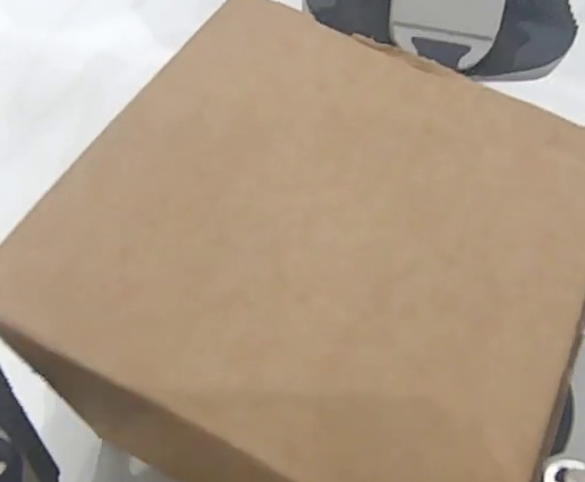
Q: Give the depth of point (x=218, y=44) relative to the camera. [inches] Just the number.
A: 4.4
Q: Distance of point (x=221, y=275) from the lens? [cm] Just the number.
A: 8.3
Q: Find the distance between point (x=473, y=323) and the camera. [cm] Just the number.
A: 8.0
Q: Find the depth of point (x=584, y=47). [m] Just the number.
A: 0.246
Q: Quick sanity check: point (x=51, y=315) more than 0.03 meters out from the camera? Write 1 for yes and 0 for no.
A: 1
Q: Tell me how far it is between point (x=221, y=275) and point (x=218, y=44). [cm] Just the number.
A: 5.2
